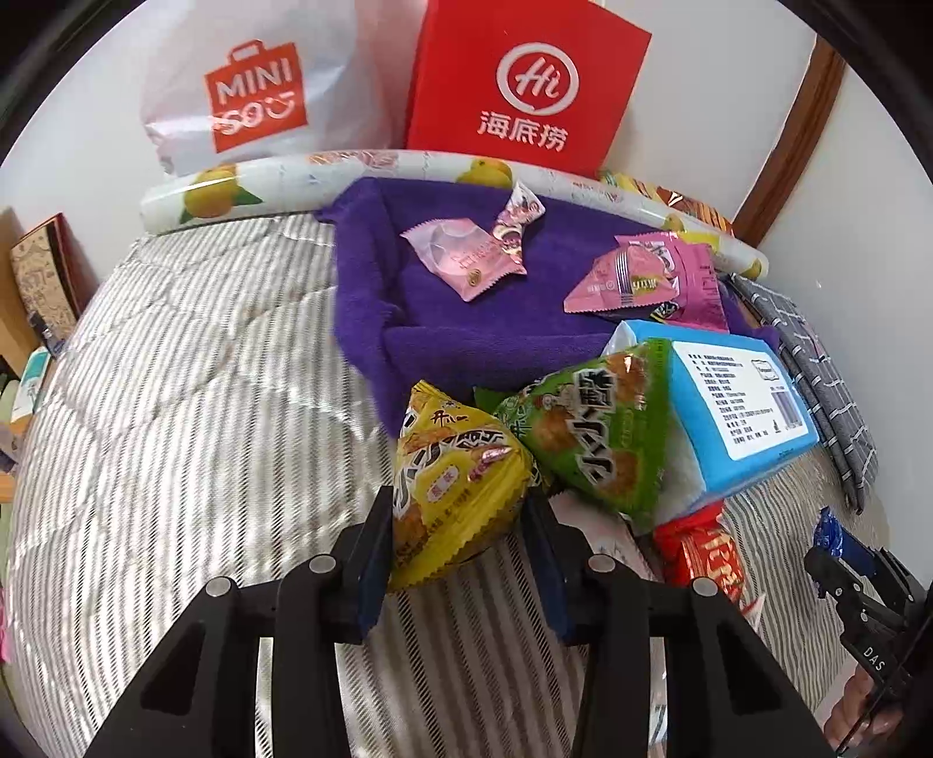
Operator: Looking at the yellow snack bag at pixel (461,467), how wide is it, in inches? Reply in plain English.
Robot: The real-world width of the yellow snack bag at pixel (461,467) is close to 1.6 inches.
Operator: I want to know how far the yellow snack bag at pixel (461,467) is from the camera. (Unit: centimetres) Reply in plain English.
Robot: The distance from the camera to the yellow snack bag at pixel (461,467) is 10.5 centimetres.
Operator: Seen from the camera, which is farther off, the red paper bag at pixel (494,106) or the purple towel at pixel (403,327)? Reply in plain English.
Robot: Measured from the camera, the farther of the red paper bag at pixel (494,106) and the purple towel at pixel (403,327) is the red paper bag.
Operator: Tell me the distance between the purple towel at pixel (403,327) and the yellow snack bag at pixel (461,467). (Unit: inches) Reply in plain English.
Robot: The purple towel at pixel (403,327) and the yellow snack bag at pixel (461,467) sit about 2.9 inches from each other.
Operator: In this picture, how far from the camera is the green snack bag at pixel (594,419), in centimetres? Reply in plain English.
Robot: The green snack bag at pixel (594,419) has a depth from the camera of 12.0 centimetres.
